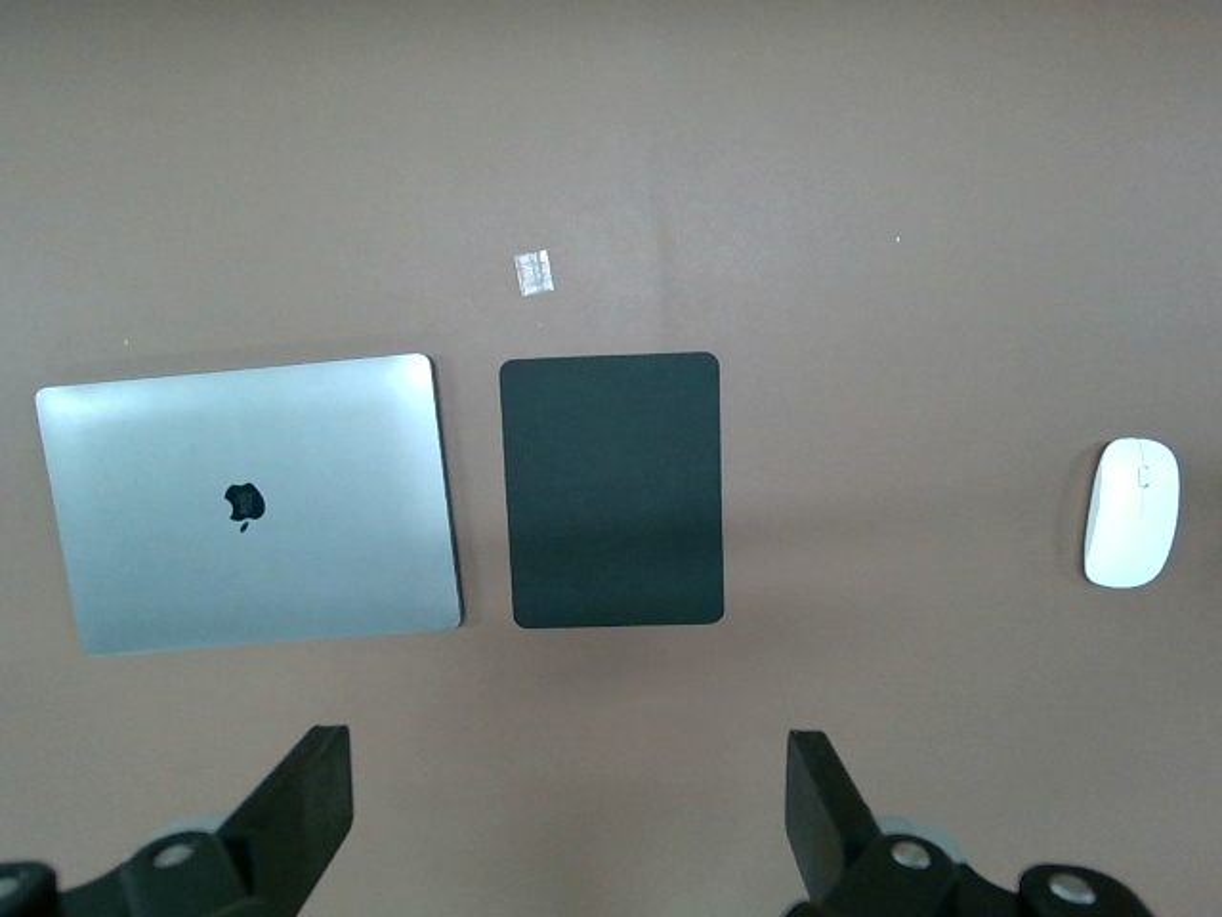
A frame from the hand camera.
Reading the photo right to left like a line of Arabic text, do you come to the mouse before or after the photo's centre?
before

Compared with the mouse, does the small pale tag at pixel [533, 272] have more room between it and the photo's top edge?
no

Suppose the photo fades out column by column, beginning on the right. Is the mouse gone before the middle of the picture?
yes

